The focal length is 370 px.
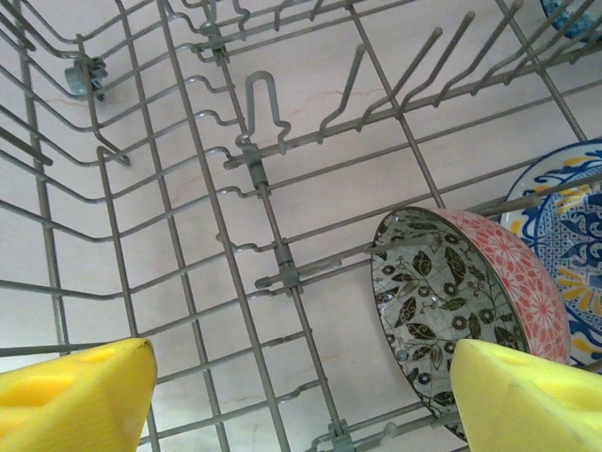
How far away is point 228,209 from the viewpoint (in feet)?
0.898

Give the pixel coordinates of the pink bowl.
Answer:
[489, 273]

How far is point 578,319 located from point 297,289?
0.167 m

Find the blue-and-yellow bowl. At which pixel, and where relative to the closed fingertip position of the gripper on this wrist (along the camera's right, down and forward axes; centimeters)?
(564, 217), offset (16.2, -3.9, 13.2)

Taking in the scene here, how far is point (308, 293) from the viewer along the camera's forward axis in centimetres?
25.7

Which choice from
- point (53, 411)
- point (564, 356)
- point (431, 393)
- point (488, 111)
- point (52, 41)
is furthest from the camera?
point (52, 41)

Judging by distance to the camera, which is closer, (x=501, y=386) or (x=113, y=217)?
(x=501, y=386)

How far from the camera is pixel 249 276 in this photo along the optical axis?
0.261 m

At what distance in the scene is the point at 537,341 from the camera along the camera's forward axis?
130 millimetres

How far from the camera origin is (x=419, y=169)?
0.269 metres

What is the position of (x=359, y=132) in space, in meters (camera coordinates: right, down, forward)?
(0.046, -0.071, 0.281)

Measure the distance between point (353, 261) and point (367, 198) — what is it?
0.047m

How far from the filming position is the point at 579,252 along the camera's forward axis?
227 mm

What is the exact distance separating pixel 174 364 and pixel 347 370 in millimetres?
118

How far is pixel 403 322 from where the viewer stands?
0.766ft

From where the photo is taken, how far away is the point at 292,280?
22.5cm

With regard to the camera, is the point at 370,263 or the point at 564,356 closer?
the point at 564,356

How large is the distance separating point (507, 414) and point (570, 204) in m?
0.201

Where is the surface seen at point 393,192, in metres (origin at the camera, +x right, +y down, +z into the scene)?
(0.068, -0.024, 0.265)
